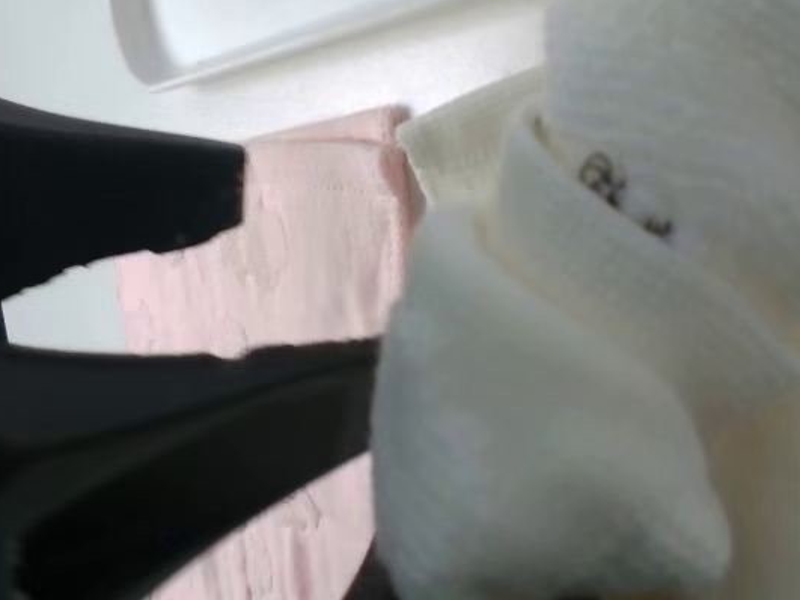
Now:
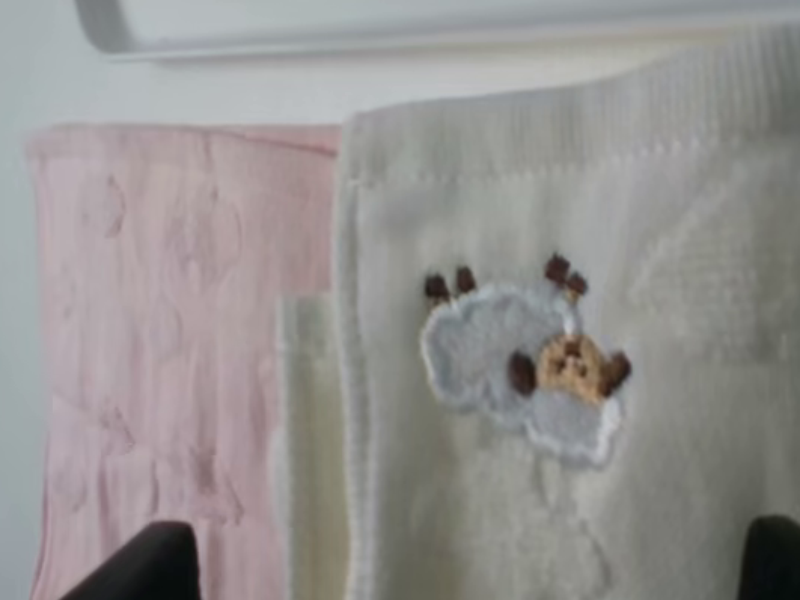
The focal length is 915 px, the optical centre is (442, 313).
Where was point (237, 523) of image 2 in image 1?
[316, 527]
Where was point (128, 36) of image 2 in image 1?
[169, 64]
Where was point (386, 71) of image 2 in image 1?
[395, 45]
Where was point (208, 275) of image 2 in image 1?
[263, 283]
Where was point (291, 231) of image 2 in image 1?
[330, 224]
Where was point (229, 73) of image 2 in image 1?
[258, 81]
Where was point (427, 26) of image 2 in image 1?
out of view
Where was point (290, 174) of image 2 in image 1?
[321, 168]
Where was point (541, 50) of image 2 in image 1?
out of view
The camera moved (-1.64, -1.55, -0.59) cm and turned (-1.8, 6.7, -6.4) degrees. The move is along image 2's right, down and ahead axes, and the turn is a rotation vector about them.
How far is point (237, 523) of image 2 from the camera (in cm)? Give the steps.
Same point in image 1: (316, 527)
Lens distortion: small
Corrected for the turn = (316, 527) rotated by (1.8, -6.7, 6.4) degrees = (184, 480)
Parallax in x = 184 - 237 = -53 px
Pixels from centre = 184 - 442 = -258 px
Depth = (focal length · move right - pixels from centre · move ahead) / parallax = (915 · (-1.64) - (-258) · (-0.59)) / (-53) = (-1500.6 - 152.22) / (-53) = -1652.82 / (-53) = 31.2 cm
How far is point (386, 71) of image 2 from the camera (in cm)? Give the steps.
Same point in image 1: (395, 45)
Lens distortion: small
Corrected for the turn = (395, 45) rotated by (1.8, -6.7, 6.4) degrees = (318, 1)
Parallax in y = 1 - 71 = -70 px
Pixels from centre = 1 - 313 = -312 px
Depth = (focal length · move down - pixels from centre · move ahead) / parallax = (915 · (-1.55) - (-312) · (-0.59)) / (-70) = (-1418.25 - 184.08) / (-70) = -1602.33 / (-70) = 22.9 cm
